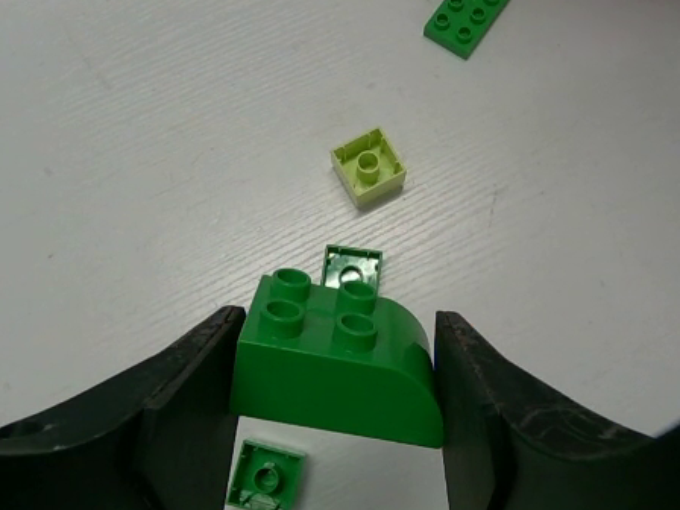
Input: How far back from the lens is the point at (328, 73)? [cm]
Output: 36.9
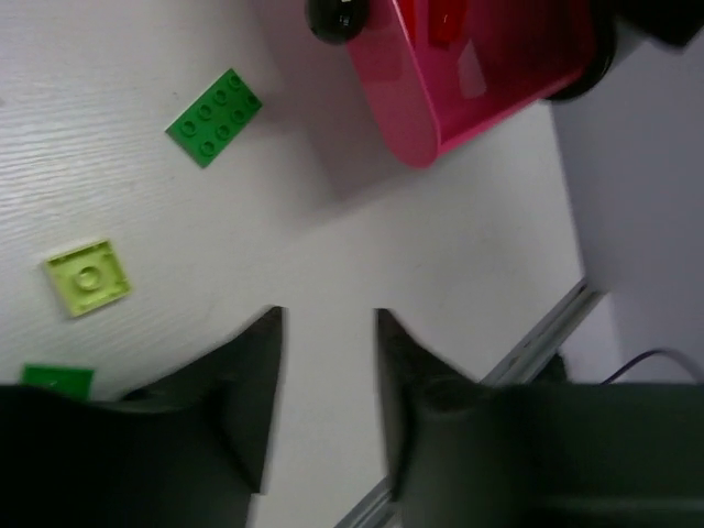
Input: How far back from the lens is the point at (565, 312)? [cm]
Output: 63.8
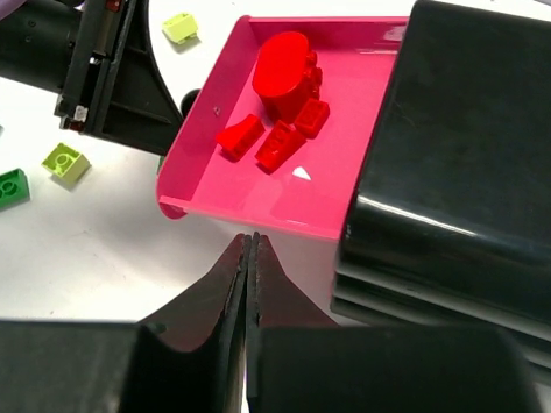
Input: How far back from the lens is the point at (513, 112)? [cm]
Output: 24.8
